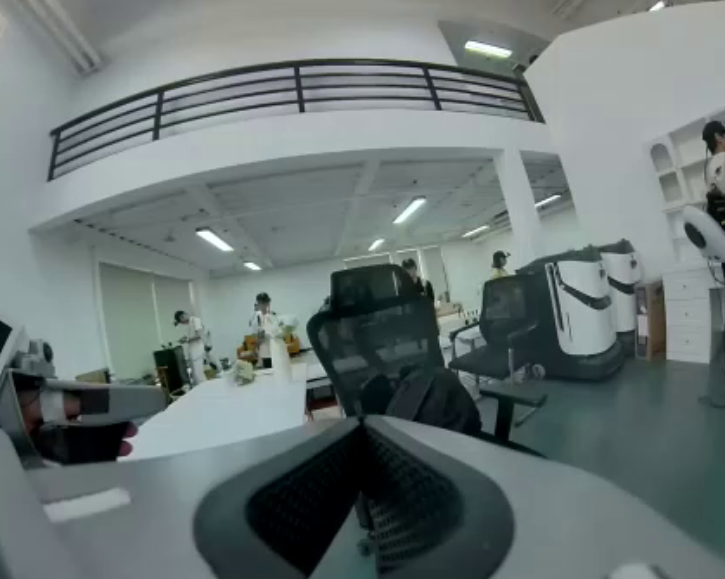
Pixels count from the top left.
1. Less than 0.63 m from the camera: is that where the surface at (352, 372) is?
No.
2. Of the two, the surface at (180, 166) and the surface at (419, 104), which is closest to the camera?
surface at (180, 166)
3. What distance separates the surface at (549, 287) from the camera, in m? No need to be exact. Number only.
1.9
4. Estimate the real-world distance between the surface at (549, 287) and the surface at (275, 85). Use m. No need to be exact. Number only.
3.2
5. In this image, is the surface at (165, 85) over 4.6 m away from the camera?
No.
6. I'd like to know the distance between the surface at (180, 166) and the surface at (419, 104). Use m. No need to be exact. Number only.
2.5
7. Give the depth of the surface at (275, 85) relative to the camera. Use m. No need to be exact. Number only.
2.2
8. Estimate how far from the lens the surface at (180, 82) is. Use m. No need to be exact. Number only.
2.0
